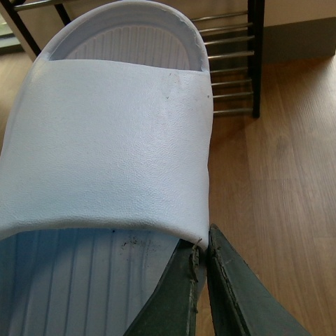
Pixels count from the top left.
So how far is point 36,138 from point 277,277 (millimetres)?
~509 mm
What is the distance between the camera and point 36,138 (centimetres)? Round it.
About 10 cm from the camera.
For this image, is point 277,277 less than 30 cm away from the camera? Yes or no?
No
